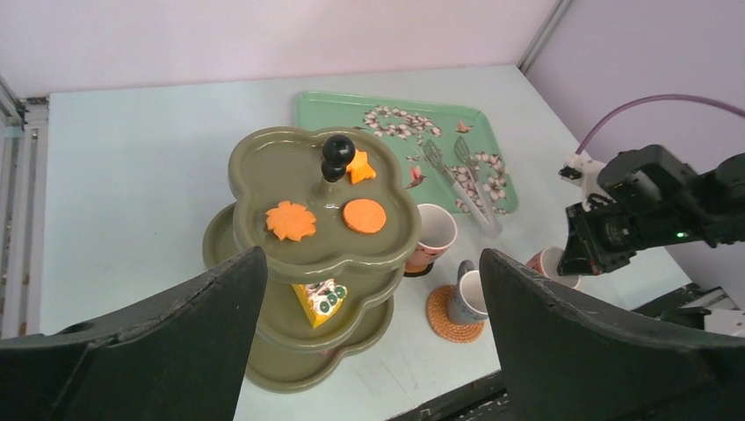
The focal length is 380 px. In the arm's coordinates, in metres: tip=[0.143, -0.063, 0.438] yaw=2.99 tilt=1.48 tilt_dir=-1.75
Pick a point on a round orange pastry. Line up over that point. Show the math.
Round orange pastry: at (363, 212)
Going straight down, the gripper lands at: (306, 402)
Offset right in the picture ≈ 0.030 m
Offset up in the picture ≈ 0.142 m
Picture right, in the arm's axes = (cos(yaw), sin(yaw)) = (cos(2.99), sin(2.99)) = (-0.989, 0.151)
Picture up, in the arm's axes = (-sin(yaw), cos(yaw)) = (-0.151, -0.989)
Move = offset right * picture right + offset up * picture up = 0.030 * (-0.989, 0.151) + 0.142 * (-0.151, -0.989) = (-0.051, -0.136) m
Target = tip + move = (0.143, -0.063) + (-0.051, -0.136) = (0.092, -0.199) m
Distance to move = sqrt((-0.051)^2 + (-0.136)^2) = 0.145 m
Lined up to begin with (within 0.02 m)? 0.145 >= 0.02, so no
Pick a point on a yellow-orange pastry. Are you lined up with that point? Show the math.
Yellow-orange pastry: at (321, 296)
Going straight down, the gripper lands at: (306, 402)
Offset right in the picture ≈ 0.000 m
Offset up in the picture ≈ 0.082 m
Picture right, in the arm's axes = (cos(yaw), sin(yaw)) = (cos(2.99), sin(2.99)) = (-0.989, 0.151)
Picture up, in the arm's axes = (-sin(yaw), cos(yaw)) = (-0.151, -0.989)
Move = offset right * picture right + offset up * picture up = 0.000 * (-0.989, 0.151) + 0.082 * (-0.151, -0.989) = (-0.012, -0.081) m
Target = tip + move = (0.143, -0.063) + (-0.012, -0.081) = (0.131, -0.144) m
Distance to move = sqrt((-0.012)^2 + (-0.081)^2) = 0.082 m
Lined up (within 0.02 m)? 0.082 >= 0.02, so no
